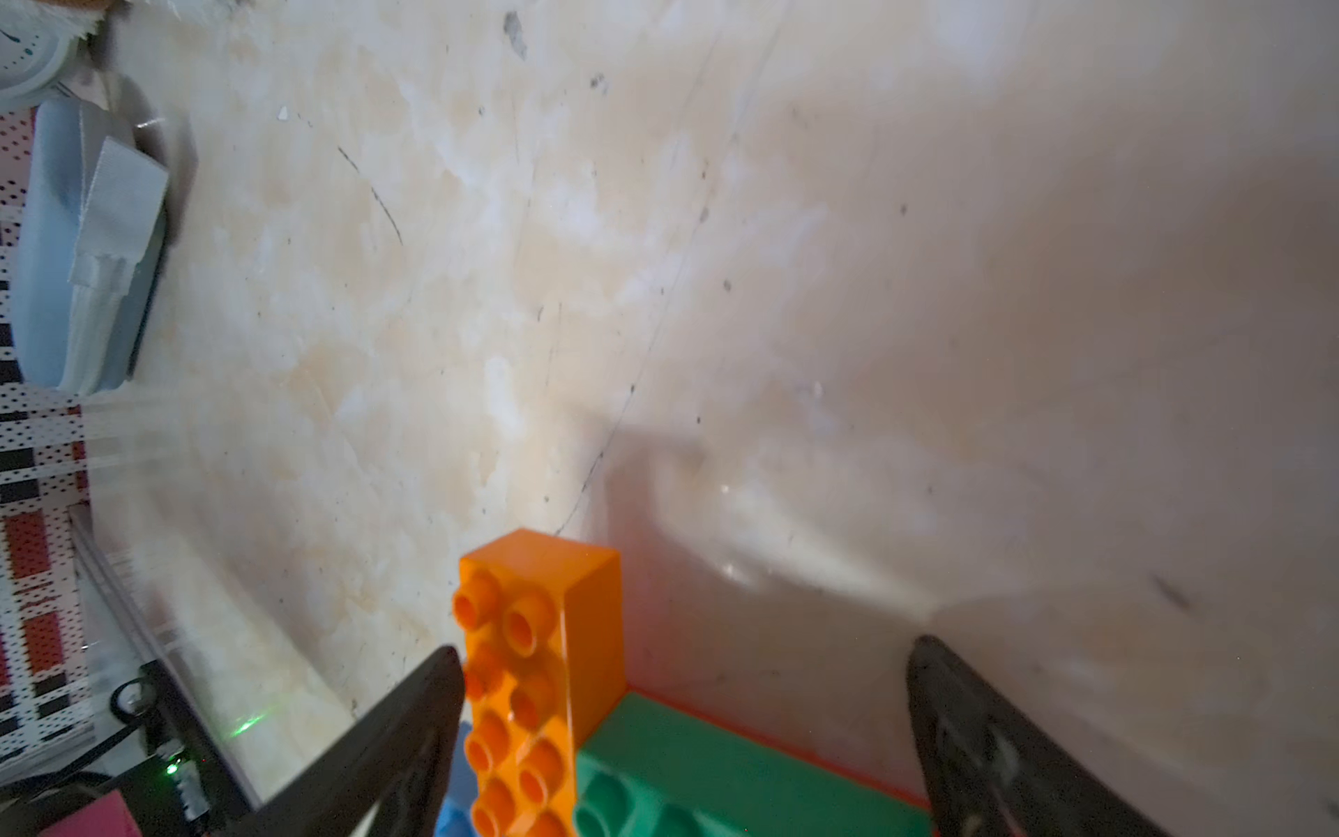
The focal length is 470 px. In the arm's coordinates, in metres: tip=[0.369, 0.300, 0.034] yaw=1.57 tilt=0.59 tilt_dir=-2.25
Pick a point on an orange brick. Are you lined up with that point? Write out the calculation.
Orange brick: at (537, 688)
Going straight down, the gripper lands at: (725, 616)
Offset right in the image ≈ -0.026 m
Offset up in the image ≈ -0.002 m
Image right, in the arm's axes = (cos(yaw), sin(yaw)) = (cos(1.57), sin(1.57)) = (0.001, 1.000)
Image up, in the arm's axes = (-sin(yaw), cos(yaw)) = (-1.000, 0.001)
Move = offset right × image right + offset up × image up = -0.026 × (0.001, 1.000) + (-0.002) × (-1.000, 0.001) = (0.002, -0.026) m
Goal = tip + move = (0.369, 0.300) + (0.002, -0.026) = (0.371, 0.274) m
Distance to move = √(0.002² + (-0.026)²) = 0.026 m
Lined up (within 0.02 m)? 0.026 ≥ 0.02, so no
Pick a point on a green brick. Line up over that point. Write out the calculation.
Green brick: at (710, 768)
Going straight down, the gripper lands at: (725, 616)
Offset right in the image ≈ 0.006 m (measured parallel to the ground, though from here the point appears left of the landing spot)
Offset up in the image ≈ -0.019 m
Image right, in the arm's axes = (cos(yaw), sin(yaw)) = (cos(1.57), sin(1.57)) = (0.001, 1.000)
Image up, in the arm's axes = (-sin(yaw), cos(yaw)) = (-1.000, 0.001)
Move = offset right × image right + offset up × image up = 0.006 × (0.001, 1.000) + (-0.019) × (-1.000, 0.001) = (0.019, 0.006) m
Goal = tip + move = (0.369, 0.300) + (0.019, 0.006) = (0.388, 0.306) m
Distance to move = √(0.019² + 0.006²) = 0.01992 m
Lined up already (within 0.02 m)? 0.01992 < 0.02, so yes
